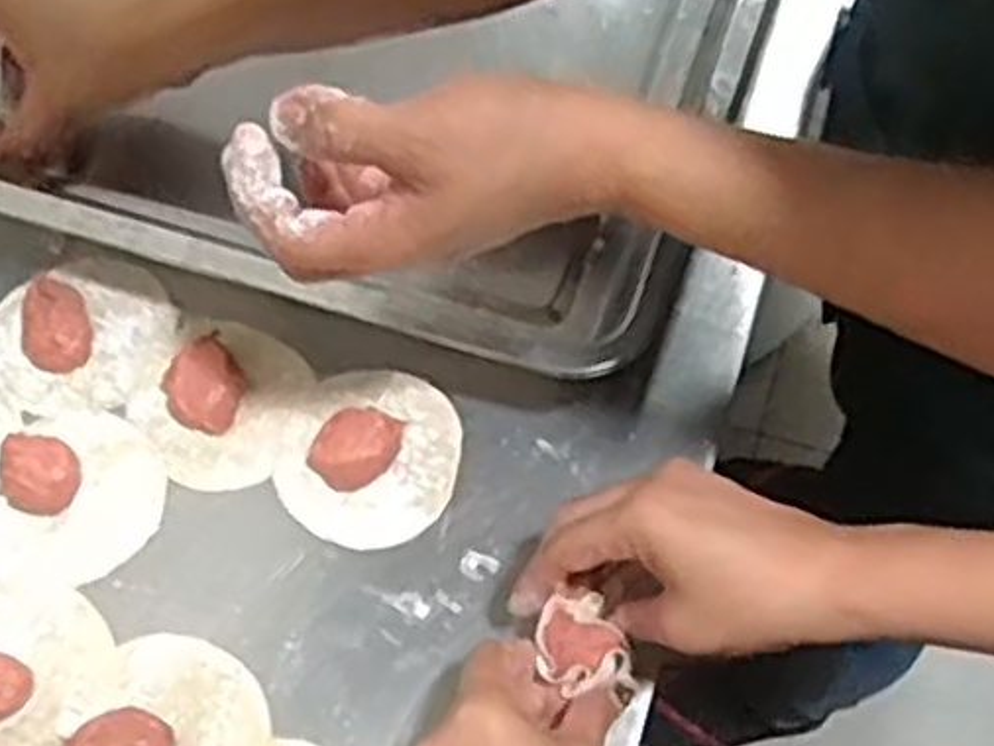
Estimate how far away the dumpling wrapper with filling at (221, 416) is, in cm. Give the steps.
Edge pixels: (254, 330), (178, 485)
Actual size ≈ 7.8 cm
Apparent size = √((254 − 178)² + (485 − 330)²) = 173 px
Focal length ≈ 1280 px
Depth = focal length × actual size / apparent size = 1280 × 7.8 / 173 = 57.7 cm
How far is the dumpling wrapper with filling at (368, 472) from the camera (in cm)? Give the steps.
Edge pixels: (275, 465), (460, 465)
Actual size ≈ 8.2 cm
Apparent size = 460 − 275 = 185 px
Depth = focal length × actual size / apparent size = 1280 × 8.2 / 185 = 56.7 cm
